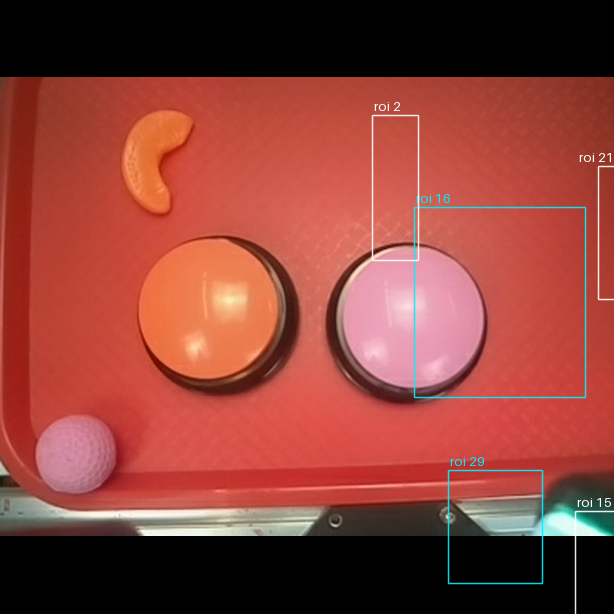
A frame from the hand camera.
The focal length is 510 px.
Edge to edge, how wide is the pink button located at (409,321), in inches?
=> 3.1 inches
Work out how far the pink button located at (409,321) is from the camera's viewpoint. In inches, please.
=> 10.0 inches
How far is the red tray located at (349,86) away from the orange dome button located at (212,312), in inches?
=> 6.4 inches
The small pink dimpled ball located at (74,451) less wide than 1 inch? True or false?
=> false
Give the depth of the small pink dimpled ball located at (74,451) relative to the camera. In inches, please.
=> 9.8 inches
